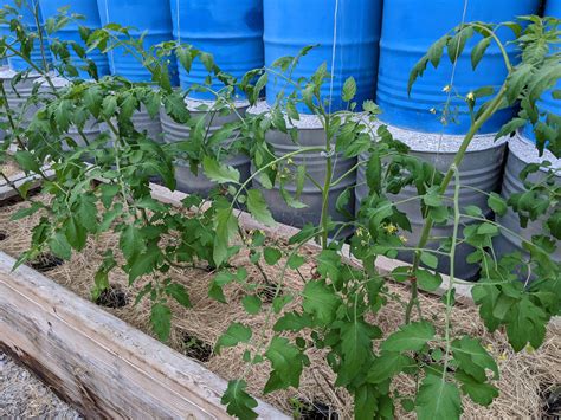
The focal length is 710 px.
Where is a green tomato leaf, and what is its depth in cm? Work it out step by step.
Pixel: (410, 337)
Opposite edges: (381, 348), (433, 328)
Size in the image = sqrt((433 - 381)**2 + (348 - 328)**2) = 56 px
Actual size ~ 12.8 cm
Depth = focal length * actual size / size in the image = 710 * 12.8 / 56 = 162.3 cm
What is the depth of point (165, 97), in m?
2.295
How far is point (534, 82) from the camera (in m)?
1.560
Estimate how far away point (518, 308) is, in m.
1.725
